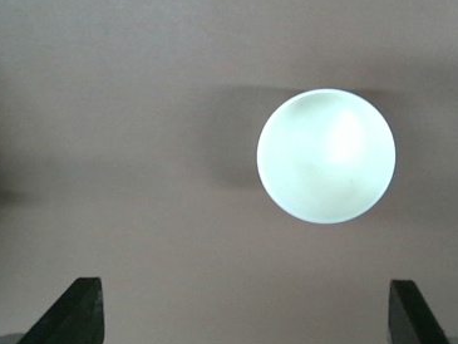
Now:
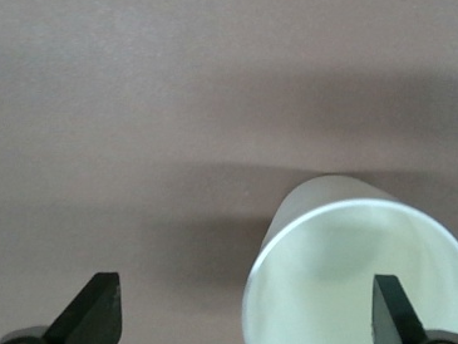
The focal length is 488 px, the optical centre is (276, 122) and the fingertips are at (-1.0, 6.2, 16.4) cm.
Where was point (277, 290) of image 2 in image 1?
[280, 157]
